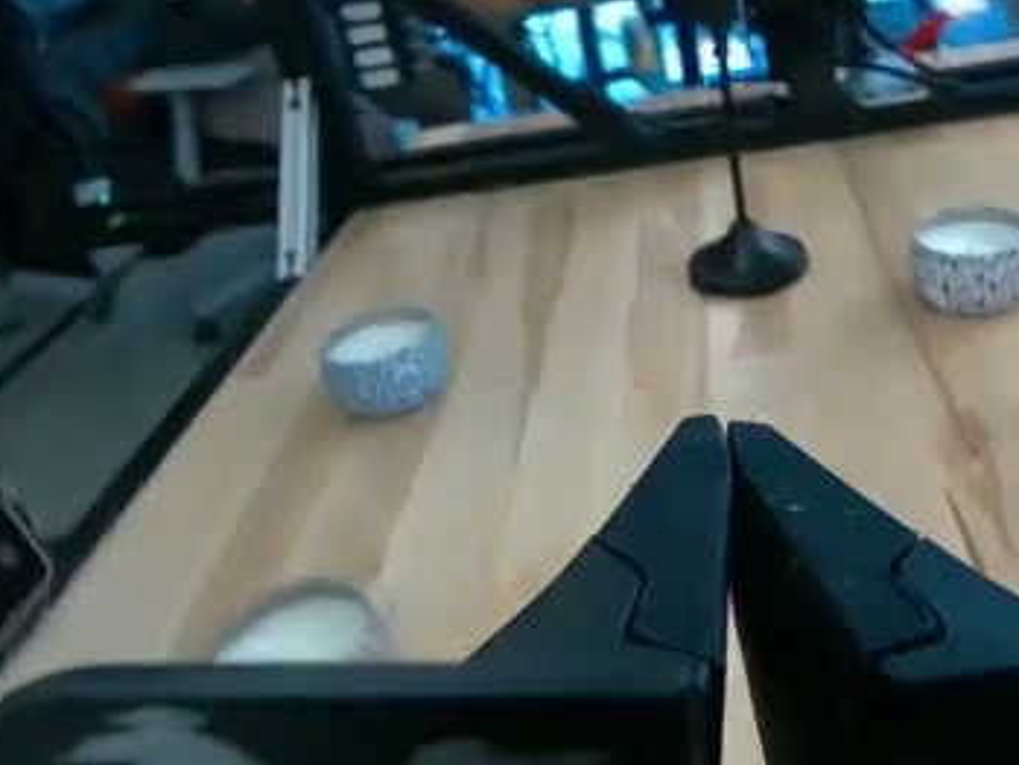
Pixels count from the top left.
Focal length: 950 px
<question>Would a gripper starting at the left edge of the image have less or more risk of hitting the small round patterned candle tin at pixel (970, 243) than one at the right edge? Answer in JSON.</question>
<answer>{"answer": "less"}</answer>
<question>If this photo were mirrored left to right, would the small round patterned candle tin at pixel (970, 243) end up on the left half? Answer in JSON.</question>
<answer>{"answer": "yes"}</answer>
